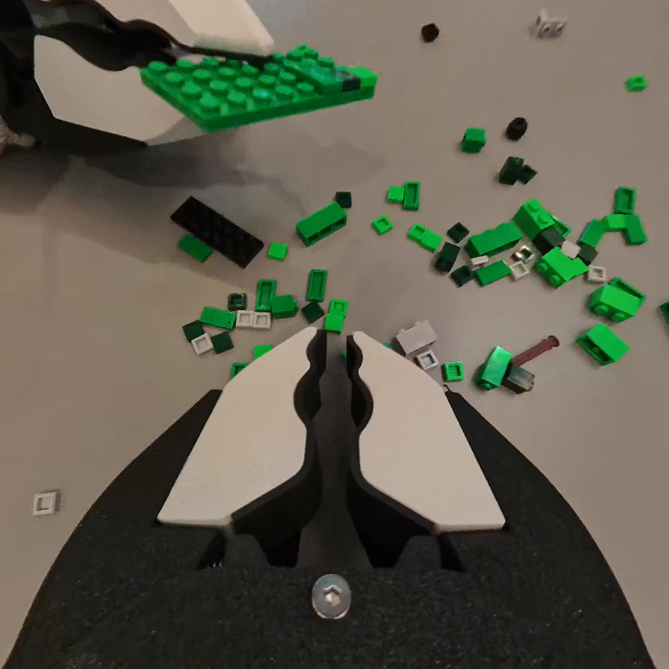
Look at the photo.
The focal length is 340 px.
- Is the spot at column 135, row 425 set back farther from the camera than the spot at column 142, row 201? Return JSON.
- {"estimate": false}
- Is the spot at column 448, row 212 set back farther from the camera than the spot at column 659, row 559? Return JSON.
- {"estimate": true}
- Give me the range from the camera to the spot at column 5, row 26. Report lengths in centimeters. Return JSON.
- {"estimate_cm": 13.0}
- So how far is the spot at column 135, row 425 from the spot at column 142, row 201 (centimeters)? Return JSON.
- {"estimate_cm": 11.7}
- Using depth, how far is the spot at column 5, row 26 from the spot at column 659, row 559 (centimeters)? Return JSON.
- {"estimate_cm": 31.0}
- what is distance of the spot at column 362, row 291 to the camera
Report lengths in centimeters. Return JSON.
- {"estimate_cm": 16.8}
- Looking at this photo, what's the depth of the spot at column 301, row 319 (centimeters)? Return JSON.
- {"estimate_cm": 16.2}
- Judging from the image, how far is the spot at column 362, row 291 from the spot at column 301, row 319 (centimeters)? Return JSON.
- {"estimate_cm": 3.3}
